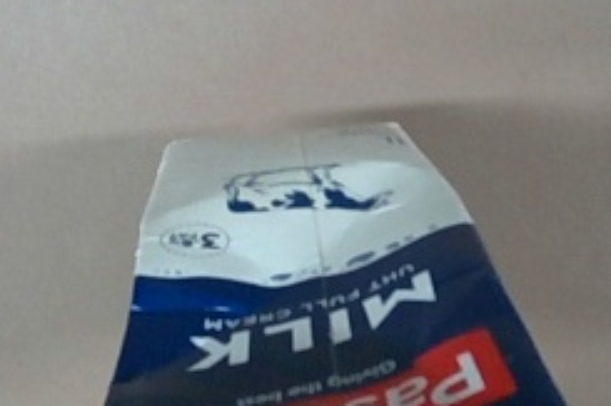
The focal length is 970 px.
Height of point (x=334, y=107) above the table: 0.0 cm
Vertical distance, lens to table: 40.0 cm
